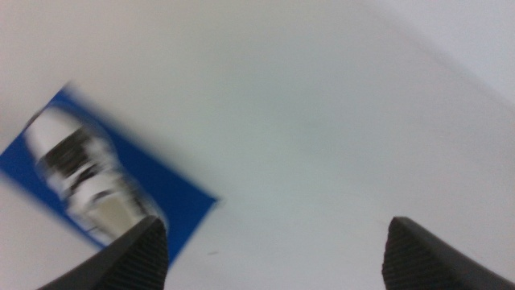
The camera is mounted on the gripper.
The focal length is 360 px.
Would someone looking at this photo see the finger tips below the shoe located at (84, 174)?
Yes.

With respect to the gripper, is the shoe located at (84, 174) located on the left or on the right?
Left.

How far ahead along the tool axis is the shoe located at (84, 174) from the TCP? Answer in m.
0.174 m.

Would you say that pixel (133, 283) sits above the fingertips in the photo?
No.

